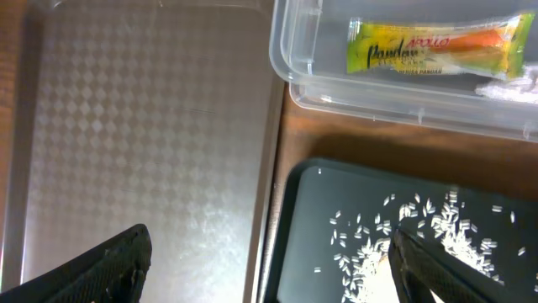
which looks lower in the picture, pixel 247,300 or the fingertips pixel 247,300
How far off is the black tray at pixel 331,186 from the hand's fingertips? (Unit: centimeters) approximately 17.3 centimeters
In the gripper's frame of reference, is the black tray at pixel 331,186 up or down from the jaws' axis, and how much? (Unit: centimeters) down by 6.7 centimeters
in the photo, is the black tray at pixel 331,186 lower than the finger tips no
